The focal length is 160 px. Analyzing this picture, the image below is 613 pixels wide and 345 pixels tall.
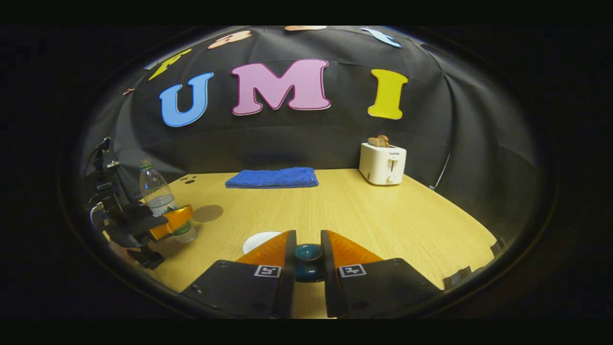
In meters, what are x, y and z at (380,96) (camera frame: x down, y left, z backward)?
(-0.405, -0.327, -0.537)

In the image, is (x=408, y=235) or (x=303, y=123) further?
(x=303, y=123)

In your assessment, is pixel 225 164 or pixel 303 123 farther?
pixel 225 164

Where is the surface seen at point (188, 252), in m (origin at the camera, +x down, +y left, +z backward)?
(0.192, 0.266, -0.223)

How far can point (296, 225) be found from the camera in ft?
1.154

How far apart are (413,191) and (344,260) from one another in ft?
1.781

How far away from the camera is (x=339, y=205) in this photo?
0.437 m

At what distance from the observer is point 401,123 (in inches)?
23.65

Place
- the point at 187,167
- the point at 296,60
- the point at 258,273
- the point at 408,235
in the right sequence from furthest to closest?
the point at 187,167 > the point at 296,60 > the point at 408,235 > the point at 258,273

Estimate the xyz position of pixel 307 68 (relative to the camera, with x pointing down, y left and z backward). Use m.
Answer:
(-0.501, 0.000, -0.483)

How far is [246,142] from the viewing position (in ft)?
2.174

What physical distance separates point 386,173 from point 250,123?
2.017 ft

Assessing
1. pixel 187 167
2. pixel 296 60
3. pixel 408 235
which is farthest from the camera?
pixel 187 167

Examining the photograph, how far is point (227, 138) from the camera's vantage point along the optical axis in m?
0.645

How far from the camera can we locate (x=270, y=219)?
379mm

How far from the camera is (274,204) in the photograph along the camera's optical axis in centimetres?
45.4

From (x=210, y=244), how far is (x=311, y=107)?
2.096ft

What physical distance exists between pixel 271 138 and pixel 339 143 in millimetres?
312

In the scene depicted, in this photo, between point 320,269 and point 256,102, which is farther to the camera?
point 256,102

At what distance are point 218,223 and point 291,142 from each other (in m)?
0.484

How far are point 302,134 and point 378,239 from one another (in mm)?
548

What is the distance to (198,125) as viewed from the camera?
1.934ft

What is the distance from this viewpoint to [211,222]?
1.160 ft
